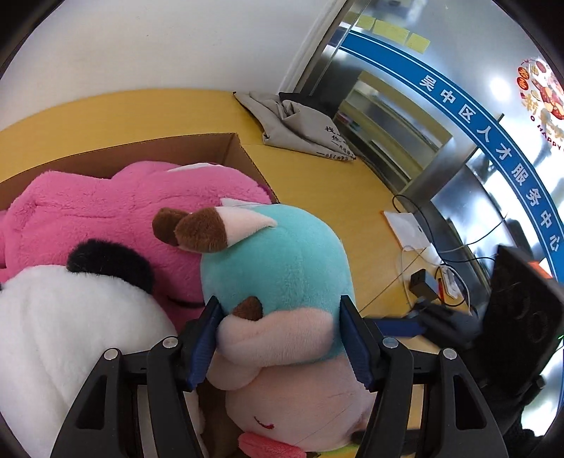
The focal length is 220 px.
Prompt: Of the plush toy @ column 282, row 268 and the open cardboard box @ column 141, row 150, which lies nearer to the camera?
Response: The plush toy.

Prompt: I'd like the distance from the camera to the black charger @ column 423, row 282. I need it in metres. Roughly is fine.
Response: 0.36 m.

Prompt: Checking: how far is the pink plush @ column 123, row 211 from my camera right now? I need it in metres. Roughly is fine.
Response: 0.14 m.

Prompt: From where the camera stands, is the surface at column 375, row 133 or the crumpled grey cloth bag @ column 303, row 127 closer?
Response: The crumpled grey cloth bag @ column 303, row 127.

Prompt: Which one's further back, the yellow table @ column 335, row 176 or the surface at column 297, row 72?
Response: The surface at column 297, row 72.

Prompt: distance from the open cardboard box @ column 141, row 150 to the pink plush @ column 123, row 211? I need it in metres. Roughly is fine.
Response: 0.12 m.

